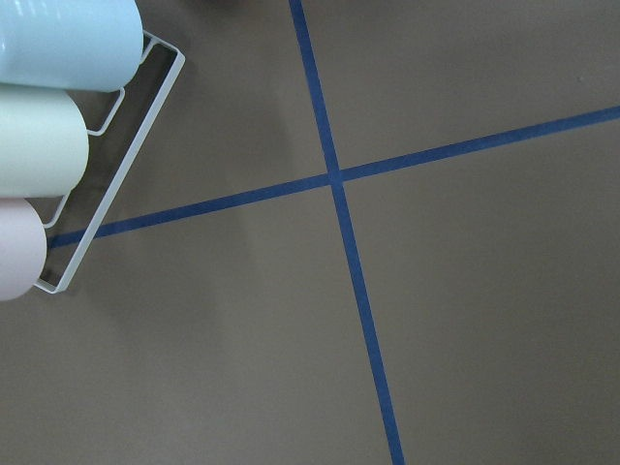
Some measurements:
Find the real distance, not the image one, between the point at (x=411, y=158) and the point at (x=443, y=58). Tell me briefly. Answer: About 8.3 centimeters apart.
How far into the scene is the point at (x=194, y=382), counting from the camera? Tell me briefly. Answer: Close to 37.8 centimeters.
Depth of the point at (x=357, y=187) from the viewer? Answer in a sentence. Answer: It's roughly 36.5 centimeters from the lens.
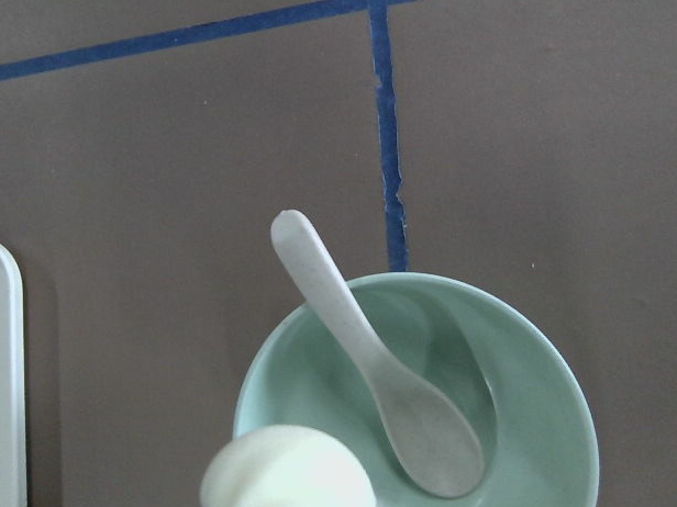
Find the real distance, not the image one, between the point at (x=467, y=169) and the point at (x=76, y=286). Tell me briefly. Answer: About 22.6 centimeters apart.
How far into the scene is the point at (x=184, y=31), counting from the camera? Tell me briefly. Answer: Close to 28.6 centimeters.
Depth of the point at (x=467, y=169) from the viewer? Answer in a sentence. Answer: It's roughly 25.0 centimeters from the lens.
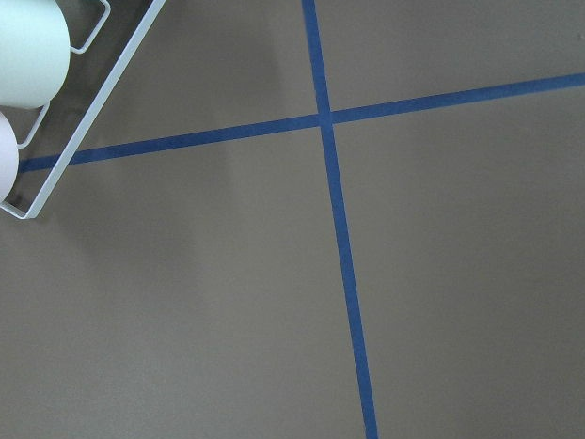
Find the real distance, not the image one, between the point at (x=138, y=89) and the point at (x=176, y=103). Tell me briefly. Answer: About 3.2 centimeters apart.
How far into the scene is the point at (x=186, y=275), counting from the camera? Tell me briefly. Answer: Close to 35.4 centimeters.
Depth of the point at (x=176, y=103) from the viewer? Answer in a sentence. Answer: It's roughly 34.6 centimeters from the lens.
